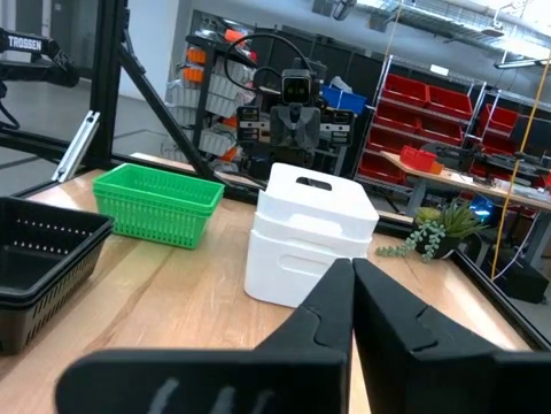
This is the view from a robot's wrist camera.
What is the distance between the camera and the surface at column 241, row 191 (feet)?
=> 2.4 ft
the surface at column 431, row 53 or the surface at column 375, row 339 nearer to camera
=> the surface at column 375, row 339
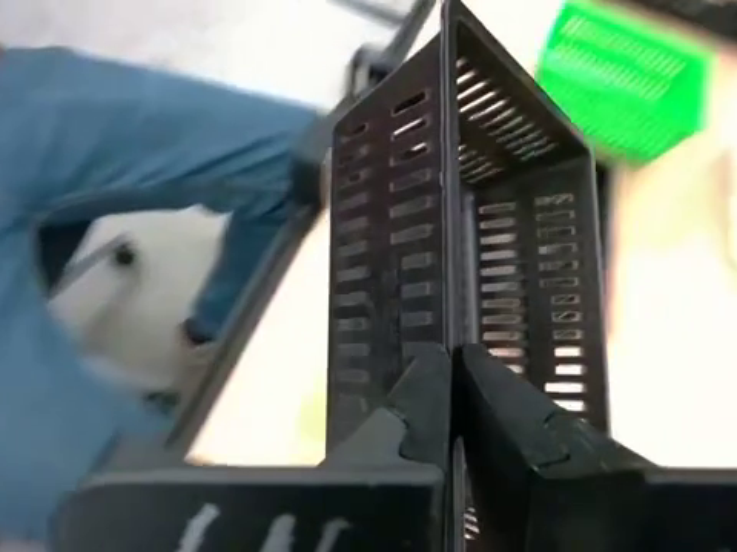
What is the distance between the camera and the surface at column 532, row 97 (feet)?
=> 0.6 ft
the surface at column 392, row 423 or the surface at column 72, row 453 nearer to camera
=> the surface at column 392, row 423
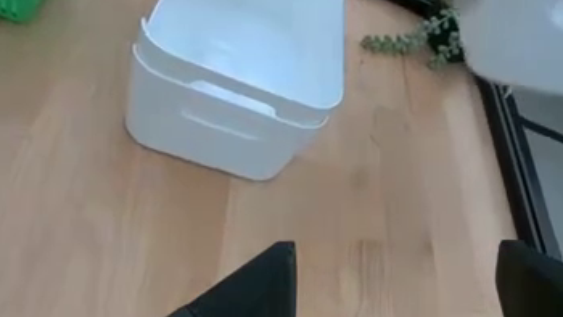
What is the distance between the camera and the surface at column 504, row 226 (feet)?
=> 1.6 ft
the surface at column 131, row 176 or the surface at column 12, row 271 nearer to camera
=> the surface at column 12, row 271
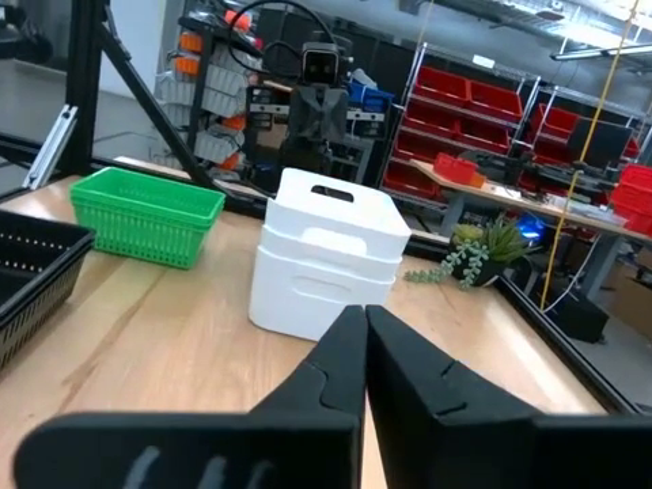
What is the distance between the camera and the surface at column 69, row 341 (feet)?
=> 1.1 ft
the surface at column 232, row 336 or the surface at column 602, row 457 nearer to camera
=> the surface at column 602, row 457
